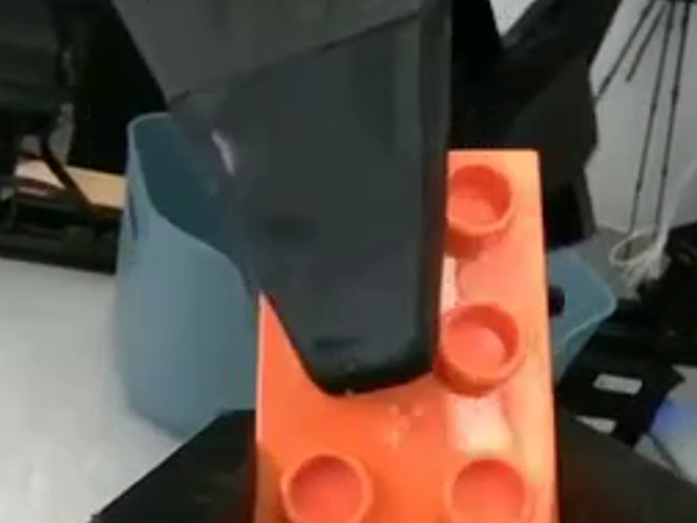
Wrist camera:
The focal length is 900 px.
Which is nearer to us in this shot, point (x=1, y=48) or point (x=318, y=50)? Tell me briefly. Closer: point (x=318, y=50)
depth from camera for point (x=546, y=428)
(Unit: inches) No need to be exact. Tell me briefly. It's about 4 in away.
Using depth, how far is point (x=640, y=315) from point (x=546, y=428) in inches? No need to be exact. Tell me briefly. 30 in or so.
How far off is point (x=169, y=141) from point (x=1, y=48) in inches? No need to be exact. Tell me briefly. Just about 4 in.
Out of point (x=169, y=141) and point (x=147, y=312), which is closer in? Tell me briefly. I'd say point (x=147, y=312).
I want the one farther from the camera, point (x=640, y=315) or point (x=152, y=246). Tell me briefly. Point (x=640, y=315) sits farther back.
